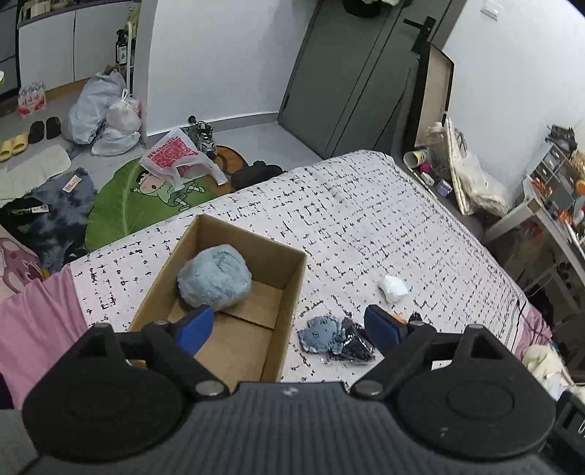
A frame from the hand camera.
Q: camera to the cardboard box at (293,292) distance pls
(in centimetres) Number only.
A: 32.7
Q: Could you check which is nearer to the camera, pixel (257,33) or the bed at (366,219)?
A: bed at (366,219)
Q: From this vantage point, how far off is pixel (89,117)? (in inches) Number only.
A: 38.3
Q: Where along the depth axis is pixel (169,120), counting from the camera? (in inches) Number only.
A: 47.3
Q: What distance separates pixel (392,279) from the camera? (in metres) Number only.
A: 0.444
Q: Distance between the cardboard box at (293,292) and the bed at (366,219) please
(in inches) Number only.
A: 12.3
